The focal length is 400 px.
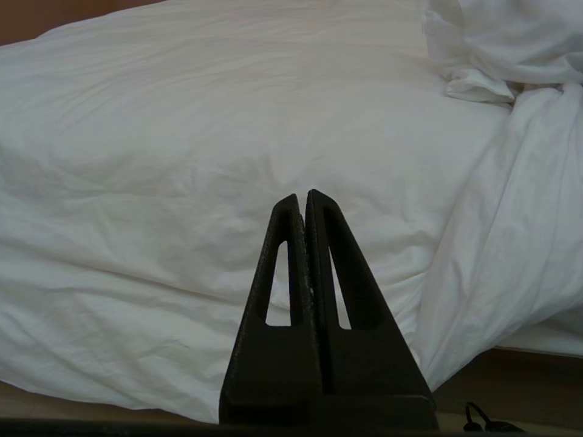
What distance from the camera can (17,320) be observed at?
525mm

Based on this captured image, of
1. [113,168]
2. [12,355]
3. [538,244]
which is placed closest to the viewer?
[538,244]

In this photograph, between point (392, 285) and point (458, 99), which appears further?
point (458, 99)

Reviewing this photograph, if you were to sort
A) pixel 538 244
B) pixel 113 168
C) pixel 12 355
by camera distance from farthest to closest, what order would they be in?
pixel 12 355 > pixel 113 168 > pixel 538 244

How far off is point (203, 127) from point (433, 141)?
287mm

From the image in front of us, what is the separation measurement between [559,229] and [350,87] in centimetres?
31.7

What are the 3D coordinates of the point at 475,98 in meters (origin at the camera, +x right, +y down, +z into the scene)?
(0.249, -0.164, 0.547)

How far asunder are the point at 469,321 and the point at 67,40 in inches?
36.22

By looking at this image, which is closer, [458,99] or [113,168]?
[113,168]

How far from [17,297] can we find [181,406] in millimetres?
274

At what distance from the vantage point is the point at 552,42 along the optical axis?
0.500 meters

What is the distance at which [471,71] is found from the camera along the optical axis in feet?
1.795

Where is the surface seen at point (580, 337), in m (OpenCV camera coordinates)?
(0.364, 0.150, 0.512)

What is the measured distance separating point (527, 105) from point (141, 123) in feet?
1.585

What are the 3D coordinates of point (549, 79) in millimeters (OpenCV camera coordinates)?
(302, -163, 477)

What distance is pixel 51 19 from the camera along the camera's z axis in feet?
6.605

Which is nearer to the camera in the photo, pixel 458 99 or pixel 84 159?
pixel 84 159

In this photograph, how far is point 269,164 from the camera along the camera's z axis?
477 millimetres

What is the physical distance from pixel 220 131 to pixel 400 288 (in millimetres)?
293

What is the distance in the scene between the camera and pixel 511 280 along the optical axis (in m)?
0.455

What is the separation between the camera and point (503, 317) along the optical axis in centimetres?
45.8

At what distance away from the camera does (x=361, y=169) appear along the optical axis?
473 millimetres

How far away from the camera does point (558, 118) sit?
464 mm
